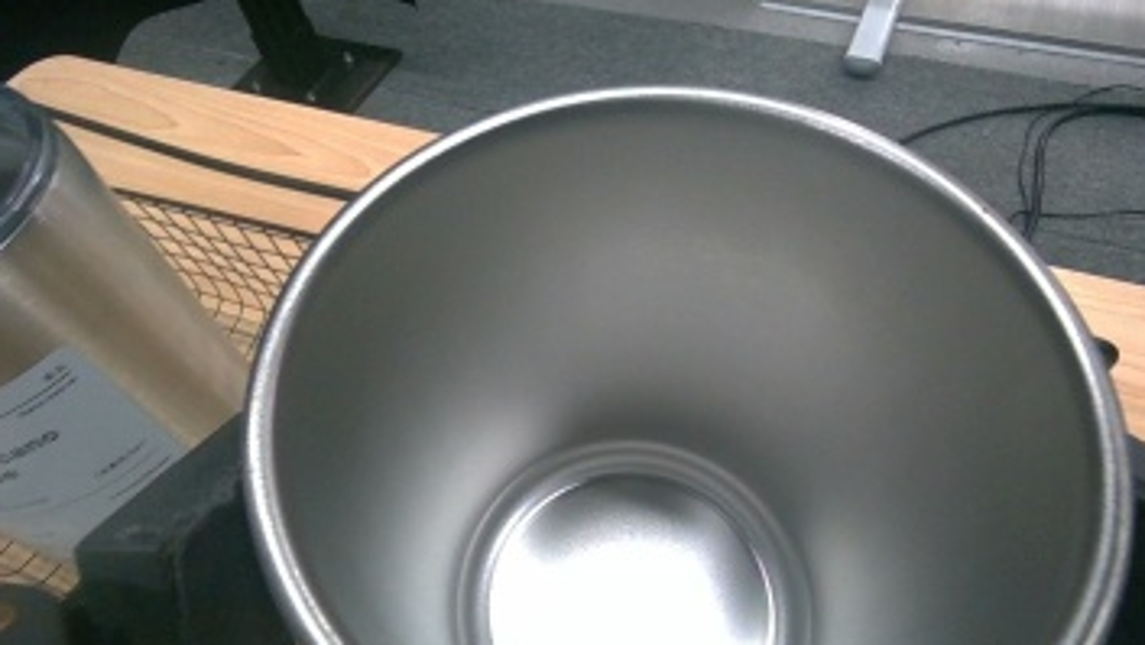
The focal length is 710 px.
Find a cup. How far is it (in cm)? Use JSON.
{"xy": [669, 429], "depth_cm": 11.4}
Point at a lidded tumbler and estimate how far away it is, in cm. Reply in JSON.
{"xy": [17, 364], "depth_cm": 15.5}
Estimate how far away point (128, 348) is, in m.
0.177
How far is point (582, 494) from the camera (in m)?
0.119
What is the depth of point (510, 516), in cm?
11.4
